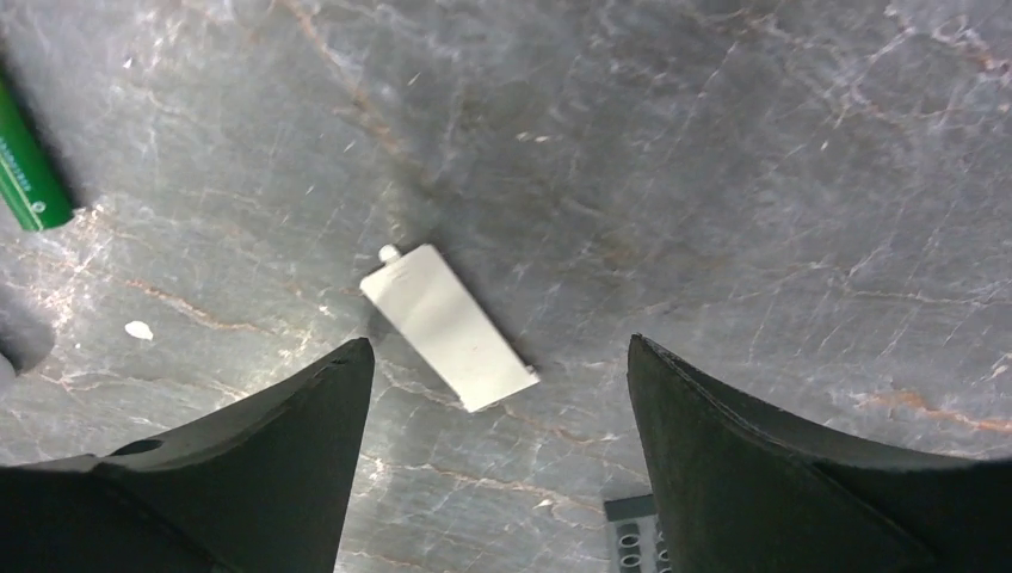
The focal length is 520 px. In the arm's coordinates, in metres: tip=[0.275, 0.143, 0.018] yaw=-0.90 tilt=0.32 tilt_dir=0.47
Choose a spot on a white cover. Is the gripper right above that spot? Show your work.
White cover: pixel (444, 325)
Where the gripper would land: (497, 330)
Offset right in the image ≈ -0.015 m
Offset up in the image ≈ 0.002 m
Image right, in the arm's axes = (cos(yaw), sin(yaw)) = (cos(-0.90), sin(-0.90)) = (0.622, -0.783)
Image up, in the arm's axes = (-sin(yaw), cos(yaw)) = (0.783, 0.622)
Move = offset right × image right + offset up × image up = -0.015 × (0.622, -0.783) + 0.002 × (0.783, 0.622) = (-0.008, 0.013) m
New position = tip + move = (0.275, 0.143) + (-0.008, 0.013) = (0.267, 0.156) m
Length of the move = √((-0.008)² + 0.013²) = 0.015 m
Lined up (within 0.02 m)? 0.015 < 0.02, so yes
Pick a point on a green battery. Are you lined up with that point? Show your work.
Green battery: pixel (26, 179)
Where the gripper would land: (497, 330)
Offset right in the image ≈ -0.105 m
Offset up in the image ≈ 0.054 m
Image right, in the arm's axes = (cos(yaw), sin(yaw)) = (cos(-0.90), sin(-0.90)) = (0.622, -0.783)
Image up, in the arm's axes = (-sin(yaw), cos(yaw)) = (0.783, 0.622)
Move = offset right × image right + offset up × image up = -0.105 × (0.622, -0.783) + 0.054 × (0.783, 0.622) = (-0.023, 0.116) m
New position = tip + move = (0.275, 0.143) + (-0.023, 0.116) = (0.252, 0.259) m
Length of the move = √((-0.023)² + 0.116²) = 0.118 m
Lined up (within 0.02 m)? 0.118 ≥ 0.02, so no
